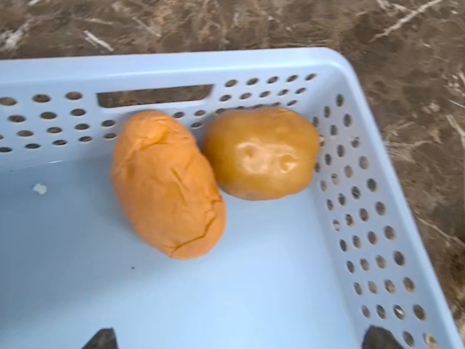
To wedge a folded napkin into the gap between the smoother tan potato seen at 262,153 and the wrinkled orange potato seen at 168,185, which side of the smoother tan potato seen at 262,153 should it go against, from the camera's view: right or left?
Left
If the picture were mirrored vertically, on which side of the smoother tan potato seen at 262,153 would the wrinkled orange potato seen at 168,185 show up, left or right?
Left
